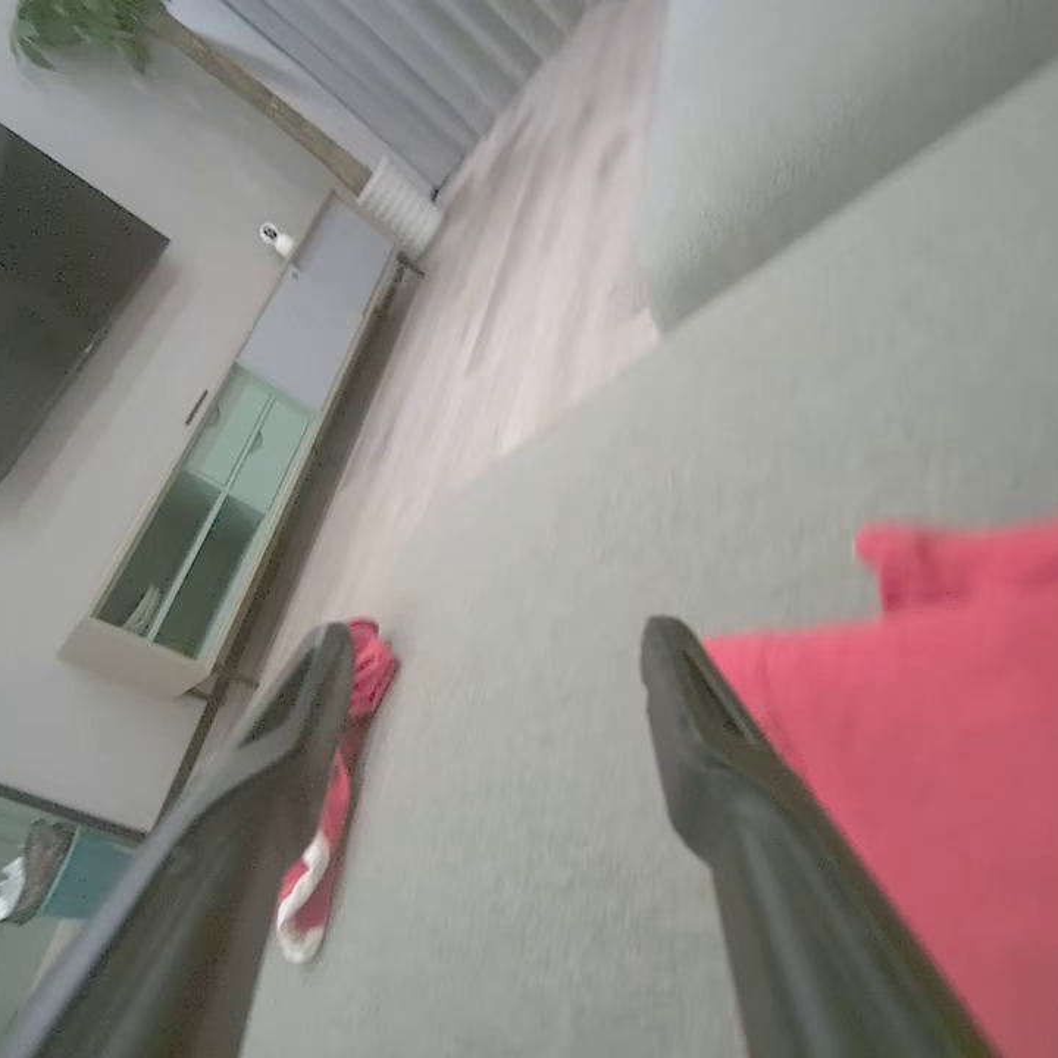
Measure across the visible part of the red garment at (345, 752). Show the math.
Actual span ≈ 19.1 cm
Edges: (292, 961), (377, 628)
Span in pixels = √((377 − 292)² + (961 − 628)²) = 344 px
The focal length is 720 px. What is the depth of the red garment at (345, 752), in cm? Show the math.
Depth = focal length × actual span / span in pixels = 720 × 19.1 / 344 = 40.0 cm
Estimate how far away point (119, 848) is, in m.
2.061
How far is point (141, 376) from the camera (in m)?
2.551
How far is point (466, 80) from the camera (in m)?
3.433
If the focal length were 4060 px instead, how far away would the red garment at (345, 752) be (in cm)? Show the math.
Depth = focal length × actual span / span in pixels = 4060 × 19.1 / 344 = 225.4 cm
